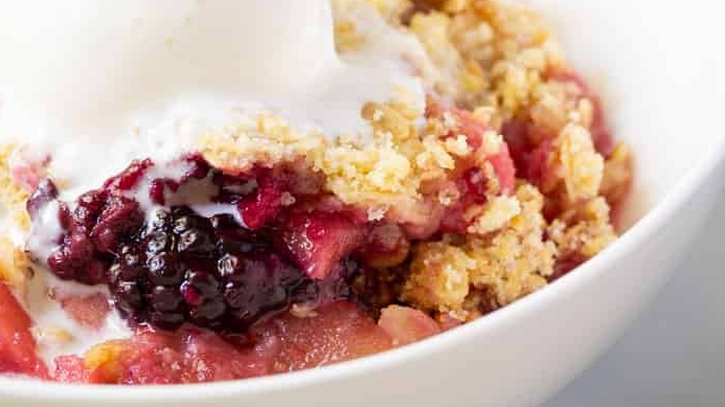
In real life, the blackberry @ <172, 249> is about 3.7 centimeters long.
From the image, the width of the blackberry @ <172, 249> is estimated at 2.2 centimeters.
